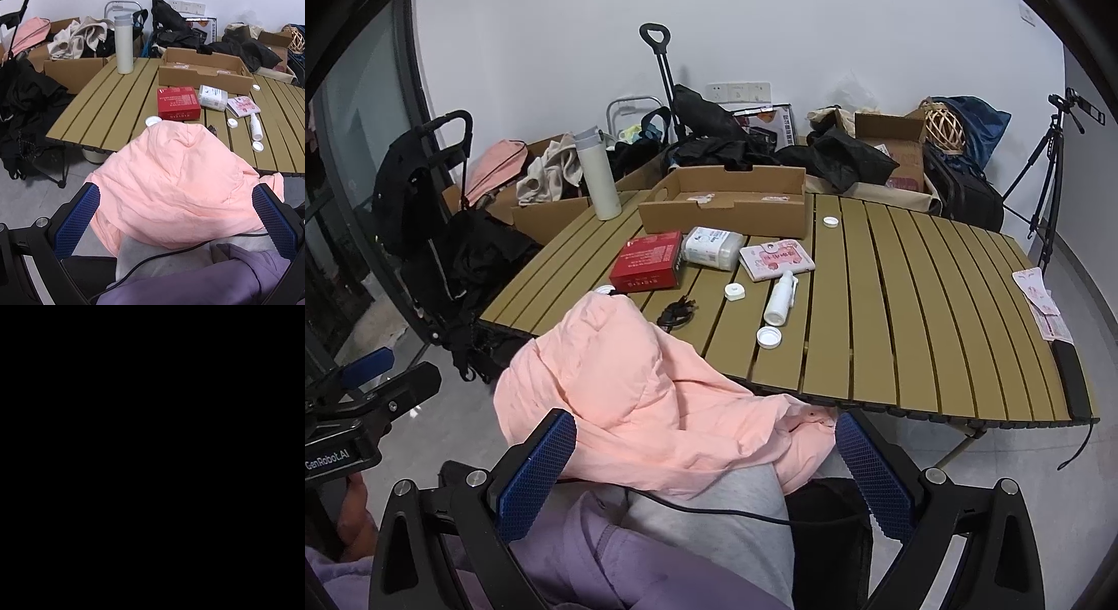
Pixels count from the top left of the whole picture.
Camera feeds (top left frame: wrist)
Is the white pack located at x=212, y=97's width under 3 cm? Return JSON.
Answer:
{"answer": false}
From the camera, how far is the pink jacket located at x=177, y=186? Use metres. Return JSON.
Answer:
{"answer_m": 0.270}
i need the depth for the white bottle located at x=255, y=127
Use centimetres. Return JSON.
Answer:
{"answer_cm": 43.0}
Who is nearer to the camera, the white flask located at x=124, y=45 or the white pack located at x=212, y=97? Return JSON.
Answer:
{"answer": "white pack"}
